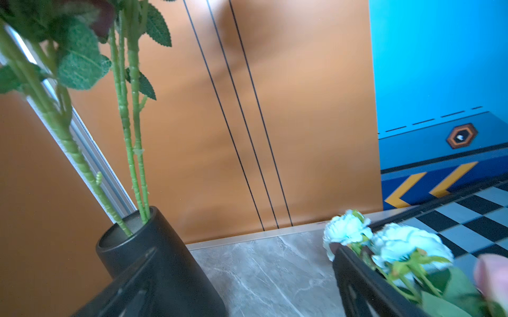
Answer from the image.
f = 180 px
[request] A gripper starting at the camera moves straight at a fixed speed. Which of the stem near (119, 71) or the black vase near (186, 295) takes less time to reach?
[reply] The stem
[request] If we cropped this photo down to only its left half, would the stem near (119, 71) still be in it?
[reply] Yes
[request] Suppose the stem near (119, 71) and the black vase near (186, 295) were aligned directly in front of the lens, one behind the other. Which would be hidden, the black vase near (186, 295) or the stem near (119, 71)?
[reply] The black vase
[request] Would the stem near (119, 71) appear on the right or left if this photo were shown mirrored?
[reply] Right
